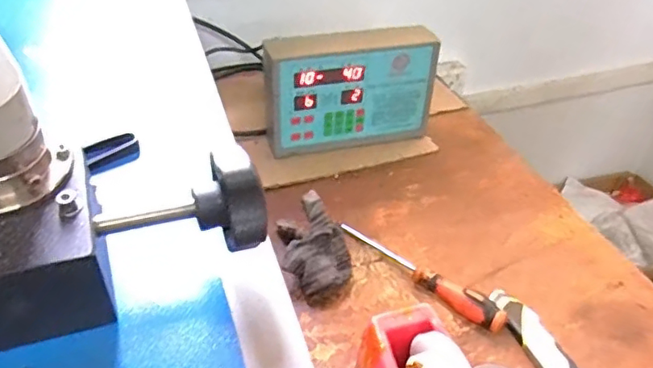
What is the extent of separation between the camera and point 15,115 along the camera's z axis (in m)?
0.28

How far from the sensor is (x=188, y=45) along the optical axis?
0.54m

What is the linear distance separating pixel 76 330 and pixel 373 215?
43.6 cm

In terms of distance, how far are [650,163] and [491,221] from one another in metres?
1.06

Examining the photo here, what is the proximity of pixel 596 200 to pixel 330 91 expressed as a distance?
100.4 cm

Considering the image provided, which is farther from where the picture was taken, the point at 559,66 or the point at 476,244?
the point at 559,66

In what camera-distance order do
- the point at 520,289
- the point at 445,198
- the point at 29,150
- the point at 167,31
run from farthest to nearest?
the point at 445,198
the point at 520,289
the point at 167,31
the point at 29,150

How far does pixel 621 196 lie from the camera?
5.152 ft

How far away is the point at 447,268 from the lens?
0.65 metres

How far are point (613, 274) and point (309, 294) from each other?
34.3 cm

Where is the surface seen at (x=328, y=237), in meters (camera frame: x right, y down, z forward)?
(0.002, 0.058, 0.611)

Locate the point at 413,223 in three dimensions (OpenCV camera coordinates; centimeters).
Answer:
(10.7, 4.9, 70.2)

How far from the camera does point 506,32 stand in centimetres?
113.3

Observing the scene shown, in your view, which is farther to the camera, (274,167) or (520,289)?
(274,167)

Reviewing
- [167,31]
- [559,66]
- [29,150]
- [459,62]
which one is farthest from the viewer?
[559,66]

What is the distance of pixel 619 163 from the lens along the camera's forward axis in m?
1.53

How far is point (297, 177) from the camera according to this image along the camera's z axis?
744 millimetres

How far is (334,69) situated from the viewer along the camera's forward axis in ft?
2.37

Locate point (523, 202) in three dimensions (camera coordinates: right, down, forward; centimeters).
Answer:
(25.5, 2.5, 73.7)

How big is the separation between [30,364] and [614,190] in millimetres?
1570

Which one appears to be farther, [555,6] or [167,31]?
[555,6]

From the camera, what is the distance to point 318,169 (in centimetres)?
76.3

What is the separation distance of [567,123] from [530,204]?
747mm
